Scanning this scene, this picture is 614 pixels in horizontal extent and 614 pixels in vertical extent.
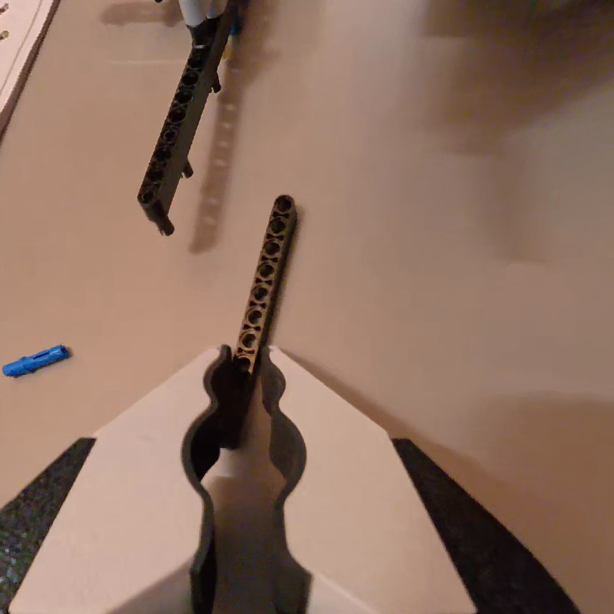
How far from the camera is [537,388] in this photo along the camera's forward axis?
5.66 inches

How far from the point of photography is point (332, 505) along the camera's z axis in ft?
0.252

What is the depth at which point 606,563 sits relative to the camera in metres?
0.124

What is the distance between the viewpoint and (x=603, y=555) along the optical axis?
125mm

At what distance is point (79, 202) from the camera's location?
18.4cm

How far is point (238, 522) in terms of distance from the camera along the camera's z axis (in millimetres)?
133

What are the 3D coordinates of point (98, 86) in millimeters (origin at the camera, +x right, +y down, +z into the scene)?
(-88, -88, 204)

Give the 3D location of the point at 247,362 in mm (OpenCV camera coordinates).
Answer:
(-20, 20, 152)

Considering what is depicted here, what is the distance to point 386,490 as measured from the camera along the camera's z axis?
8.2 cm

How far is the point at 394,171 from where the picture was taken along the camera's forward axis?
176 mm

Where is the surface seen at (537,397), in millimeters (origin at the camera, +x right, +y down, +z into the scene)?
(66, 28, 143)

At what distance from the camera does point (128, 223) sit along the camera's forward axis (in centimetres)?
17.8
